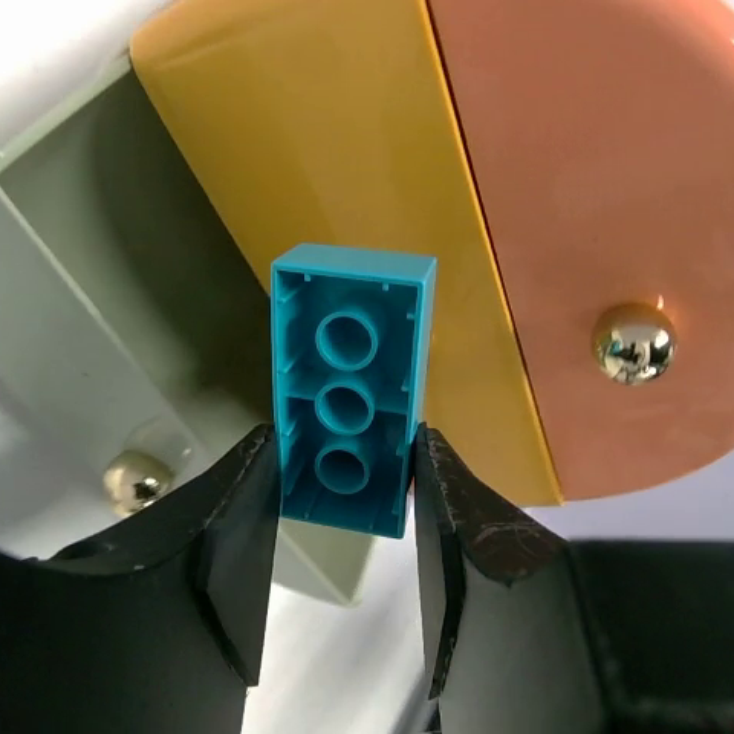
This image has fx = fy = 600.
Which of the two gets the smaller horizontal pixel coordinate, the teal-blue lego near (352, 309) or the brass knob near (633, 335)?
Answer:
the teal-blue lego
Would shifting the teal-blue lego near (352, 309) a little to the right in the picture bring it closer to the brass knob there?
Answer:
yes
